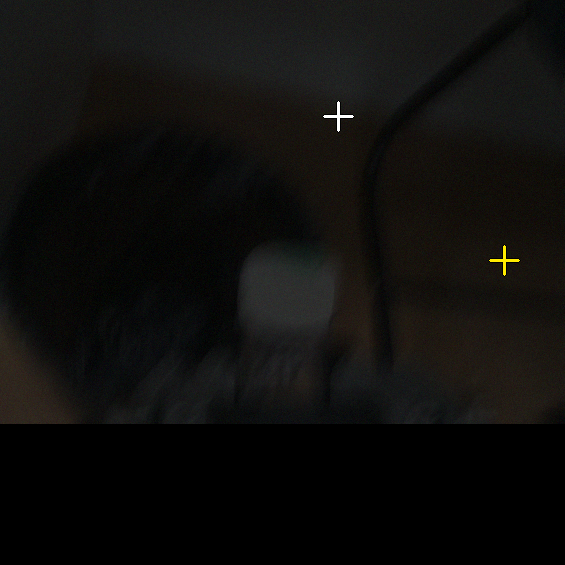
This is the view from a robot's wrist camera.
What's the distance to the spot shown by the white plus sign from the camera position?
100.4cm.

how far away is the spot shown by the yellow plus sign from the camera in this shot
90.3cm.

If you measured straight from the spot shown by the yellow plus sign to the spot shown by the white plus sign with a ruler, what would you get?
39.9cm.

